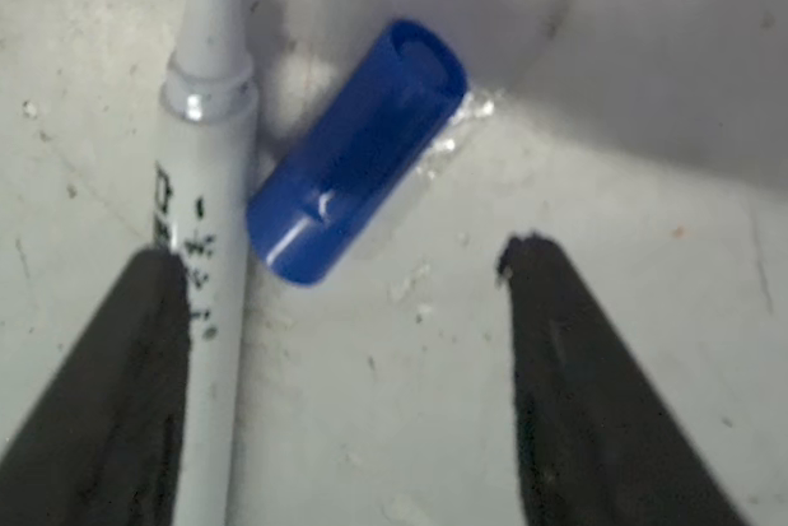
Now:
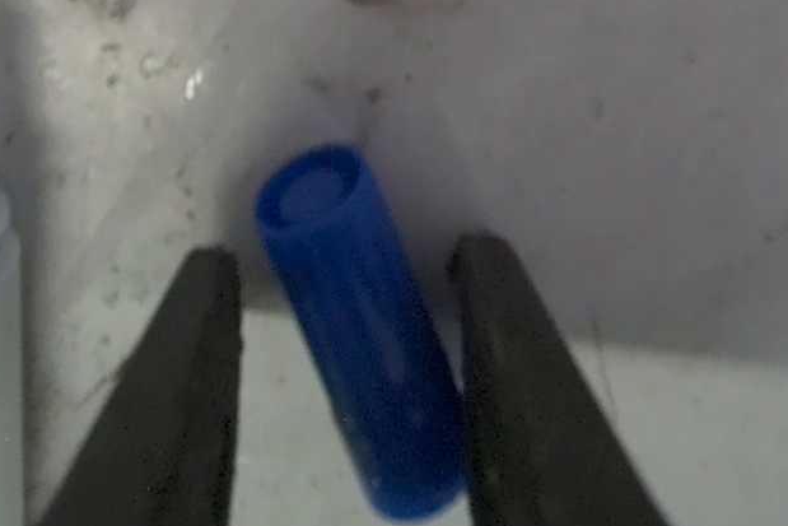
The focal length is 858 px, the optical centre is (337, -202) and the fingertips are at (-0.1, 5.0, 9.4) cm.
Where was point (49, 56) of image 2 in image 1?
out of view
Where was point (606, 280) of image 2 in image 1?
[767, 178]
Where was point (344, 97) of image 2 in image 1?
out of view
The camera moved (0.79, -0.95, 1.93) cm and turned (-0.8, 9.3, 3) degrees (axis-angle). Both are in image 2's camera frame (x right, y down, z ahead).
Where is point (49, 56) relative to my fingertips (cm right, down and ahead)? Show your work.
In image 1: out of view, so can't triangulate
Depth by eye ≈ 9.5 cm
Right of the camera = (x − centre x) × depth / focal length = (49 − 337) × 9.5 / 858 = -3.2 cm
Down from the camera = (y − centre y) × depth / focal length = (56 − (-202)) × 9.5 / 858 = 2.9 cm
From the fingertips = (right, down, depth) − fingertips = (-3.2, 2.9, 9.5) − (-0.1, 5.0, 9.4) = (-3.1, -2.1, 0.1) cm
Would closing now pinch that exact spot? no
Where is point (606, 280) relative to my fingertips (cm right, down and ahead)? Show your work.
In image 1: (767, 178)
Lens distortion: small
Without the rotation = (767, 178) rotated by (0.8, -9.3, -3) degrees = (620, 122)
Parallax in y = 122 − 280 = -158 px
Pixels from centre = 122 − (-202) = 324 px
Depth = (focal length × move down − pixels from centre × move ahead) / parallax = (858 × (-0.95) − 324 × 1.93) / (-158) = (-815.1 − 625.32) / (-158) = -1440.42 / (-158) = 9.1 cm
Right of the camera ≈ 2.9 cm
Down from the camera ≈ 4.8 cm
From the fingertips = (right, down, depth) − fingertips = (2.9, 4.8, 9.1) − (-0.1, 5.0, 9.4) = (3.0, -0.2, -0.3) cm
Would closing now pinch that exact spot? maybe
